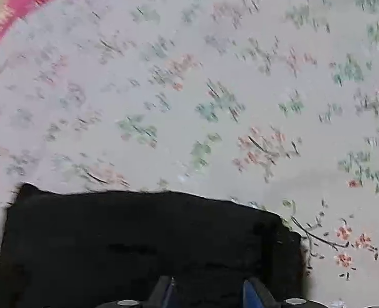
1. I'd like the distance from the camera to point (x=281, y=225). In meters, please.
0.194 meters
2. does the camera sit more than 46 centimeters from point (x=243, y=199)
no
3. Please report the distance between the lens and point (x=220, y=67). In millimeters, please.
359 millimeters
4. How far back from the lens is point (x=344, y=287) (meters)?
0.214 meters
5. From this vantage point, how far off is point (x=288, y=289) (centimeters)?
18.8 centimeters
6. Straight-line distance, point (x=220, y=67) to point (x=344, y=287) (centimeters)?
23.1 centimeters
